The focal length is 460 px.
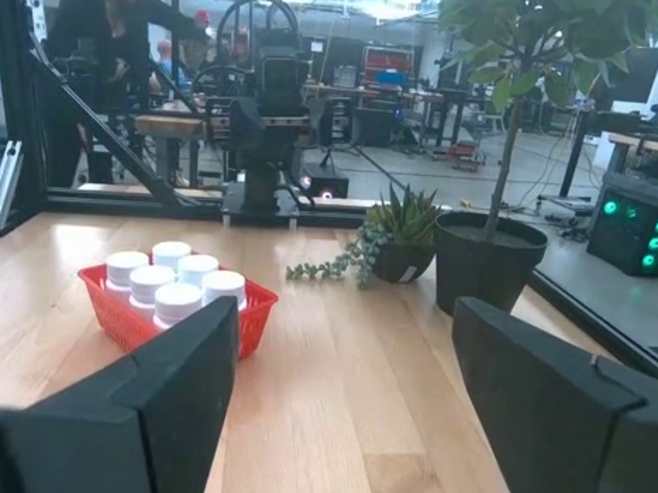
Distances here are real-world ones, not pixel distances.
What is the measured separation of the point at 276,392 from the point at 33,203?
0.556 meters

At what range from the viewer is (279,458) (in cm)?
29.9

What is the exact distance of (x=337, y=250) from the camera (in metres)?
0.661

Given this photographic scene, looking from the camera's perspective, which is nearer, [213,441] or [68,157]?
[213,441]

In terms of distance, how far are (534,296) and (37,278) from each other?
0.589m

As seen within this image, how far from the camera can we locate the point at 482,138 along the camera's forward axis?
4660 millimetres

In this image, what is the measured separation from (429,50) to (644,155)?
203.7 cm

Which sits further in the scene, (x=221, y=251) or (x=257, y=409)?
(x=221, y=251)

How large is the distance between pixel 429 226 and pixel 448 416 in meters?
0.241

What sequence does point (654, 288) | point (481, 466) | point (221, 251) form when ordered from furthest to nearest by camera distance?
1. point (654, 288)
2. point (221, 251)
3. point (481, 466)

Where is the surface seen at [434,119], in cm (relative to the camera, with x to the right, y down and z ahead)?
(104.0, -126.4, 456.8)

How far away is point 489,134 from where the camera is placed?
466.3 centimetres

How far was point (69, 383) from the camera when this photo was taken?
0.339 m

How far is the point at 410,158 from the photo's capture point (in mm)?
4711

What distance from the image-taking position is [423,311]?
1.684ft

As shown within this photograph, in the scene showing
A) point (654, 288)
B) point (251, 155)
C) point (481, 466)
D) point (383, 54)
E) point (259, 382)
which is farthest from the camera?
point (383, 54)

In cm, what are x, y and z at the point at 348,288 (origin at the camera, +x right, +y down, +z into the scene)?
(2.3, 5.0, 55.0)

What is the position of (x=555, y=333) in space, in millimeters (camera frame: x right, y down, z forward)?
(243, 93, 499)

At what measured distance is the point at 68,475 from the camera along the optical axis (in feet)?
0.139

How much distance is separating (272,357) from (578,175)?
4.364 meters

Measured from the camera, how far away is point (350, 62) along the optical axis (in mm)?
4233

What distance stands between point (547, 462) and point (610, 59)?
1.294 feet

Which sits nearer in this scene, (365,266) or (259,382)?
(259,382)
